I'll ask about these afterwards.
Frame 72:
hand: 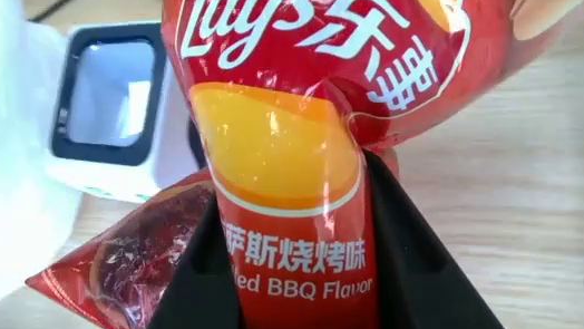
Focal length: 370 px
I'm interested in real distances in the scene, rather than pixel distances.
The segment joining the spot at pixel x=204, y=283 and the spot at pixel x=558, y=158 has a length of 21 centimeters.
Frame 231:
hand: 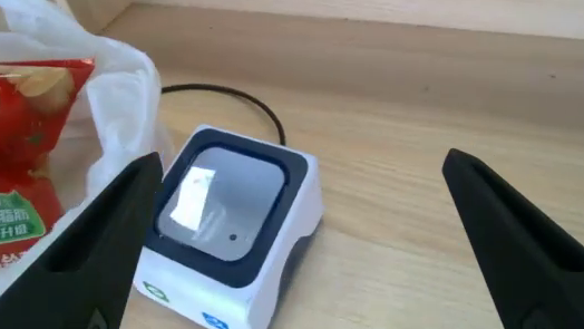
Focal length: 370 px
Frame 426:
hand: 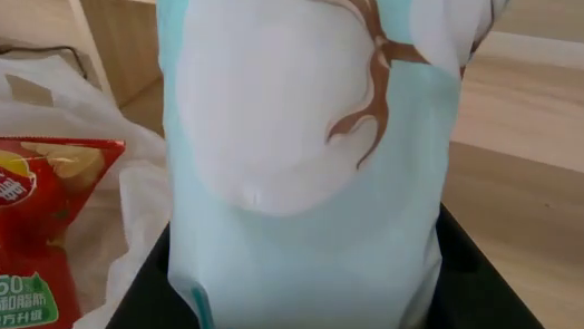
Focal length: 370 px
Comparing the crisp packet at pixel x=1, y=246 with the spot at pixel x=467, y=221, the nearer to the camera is the crisp packet at pixel x=1, y=246.
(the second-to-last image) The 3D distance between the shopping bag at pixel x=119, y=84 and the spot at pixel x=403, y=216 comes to 22 centimeters.
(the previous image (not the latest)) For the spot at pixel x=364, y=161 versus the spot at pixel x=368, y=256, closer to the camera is the spot at pixel x=368, y=256.
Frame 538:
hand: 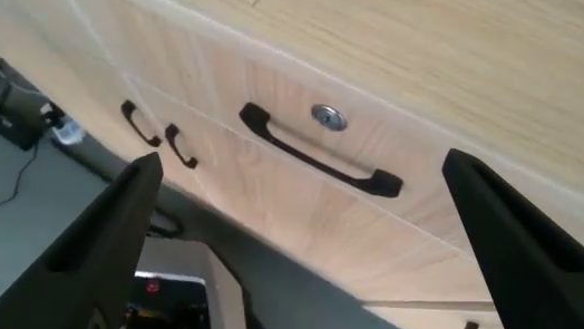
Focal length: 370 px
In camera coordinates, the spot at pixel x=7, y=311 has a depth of 6 centimeters.
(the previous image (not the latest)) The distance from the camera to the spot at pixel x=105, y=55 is 44 centimeters.
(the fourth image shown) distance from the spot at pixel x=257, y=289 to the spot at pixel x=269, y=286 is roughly 4 centimeters
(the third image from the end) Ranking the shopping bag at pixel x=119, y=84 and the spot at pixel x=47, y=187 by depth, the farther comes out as the spot at pixel x=47, y=187.
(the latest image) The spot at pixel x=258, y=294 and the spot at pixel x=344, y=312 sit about 25 centimeters from each other.
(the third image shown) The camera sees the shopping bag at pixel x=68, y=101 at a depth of 32 centimeters.
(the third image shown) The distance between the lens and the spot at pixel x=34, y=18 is 59 centimeters.
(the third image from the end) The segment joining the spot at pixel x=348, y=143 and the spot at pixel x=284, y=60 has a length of 14 centimeters.
